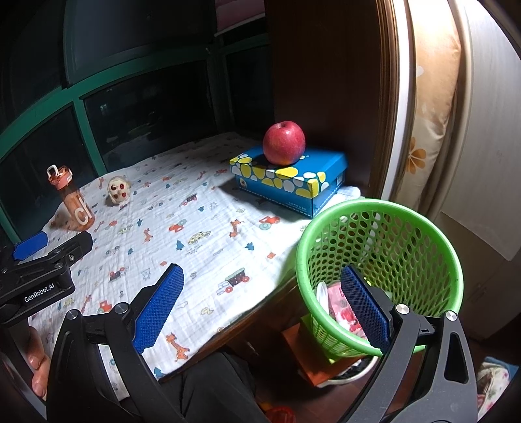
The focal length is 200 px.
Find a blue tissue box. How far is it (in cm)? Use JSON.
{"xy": [304, 185], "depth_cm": 33.5}
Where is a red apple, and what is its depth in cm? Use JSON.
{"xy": [285, 141], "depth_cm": 34.8}
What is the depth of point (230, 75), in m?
0.751
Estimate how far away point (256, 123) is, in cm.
79.3
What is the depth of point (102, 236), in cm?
42.0
